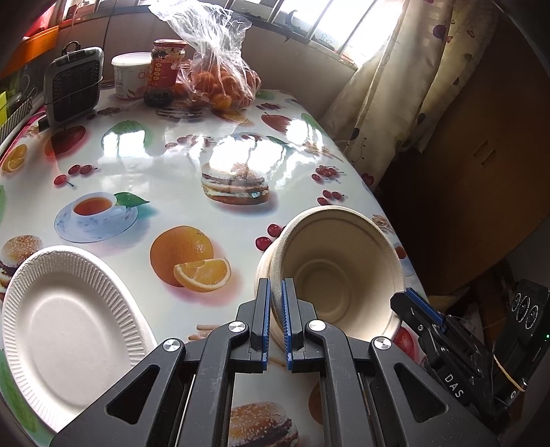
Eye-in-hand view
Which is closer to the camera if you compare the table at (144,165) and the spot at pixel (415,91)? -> The table at (144,165), it seems.
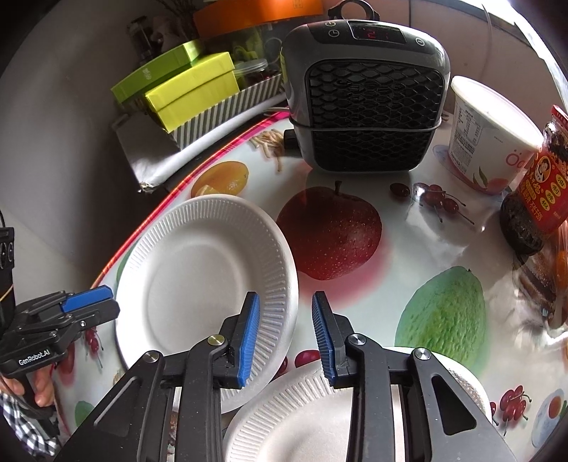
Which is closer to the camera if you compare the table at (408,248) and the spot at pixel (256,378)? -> The spot at pixel (256,378), it seems.
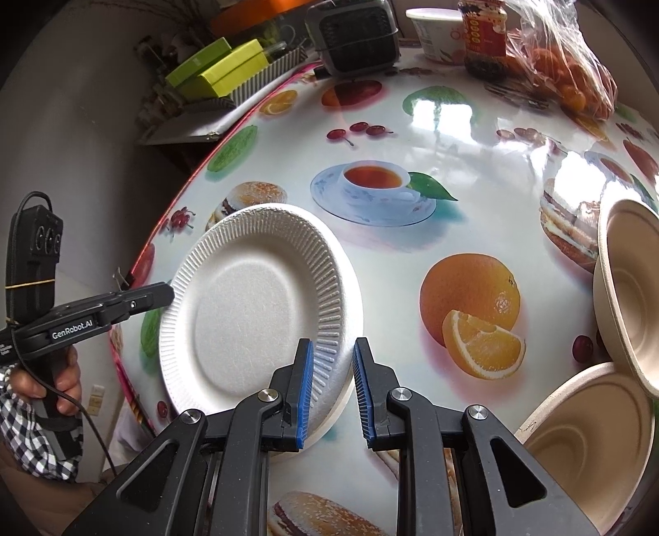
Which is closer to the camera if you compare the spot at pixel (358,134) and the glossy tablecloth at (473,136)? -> The glossy tablecloth at (473,136), it seems.
